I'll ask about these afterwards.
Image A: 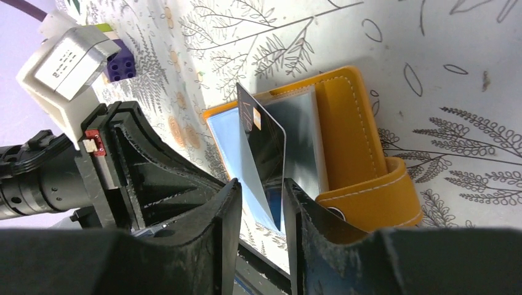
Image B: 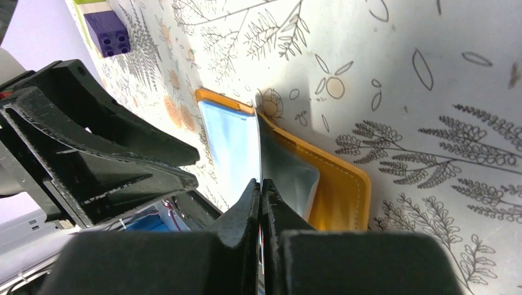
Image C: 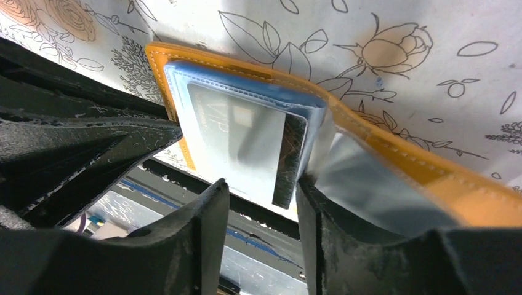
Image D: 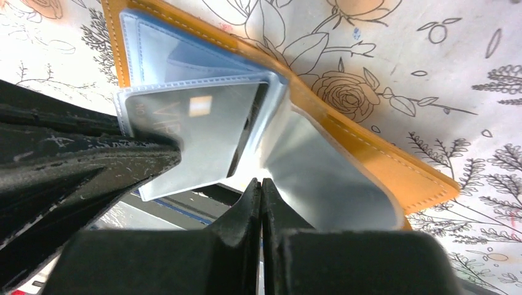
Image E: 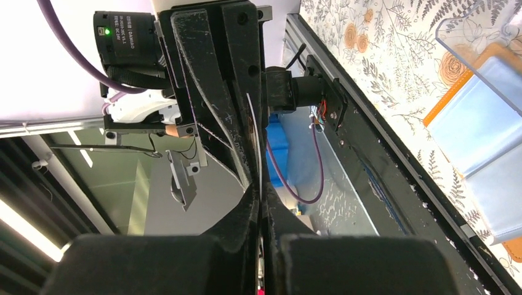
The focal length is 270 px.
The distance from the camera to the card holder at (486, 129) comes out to 9.5 in.
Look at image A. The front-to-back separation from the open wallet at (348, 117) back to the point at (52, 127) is 21.8 in.
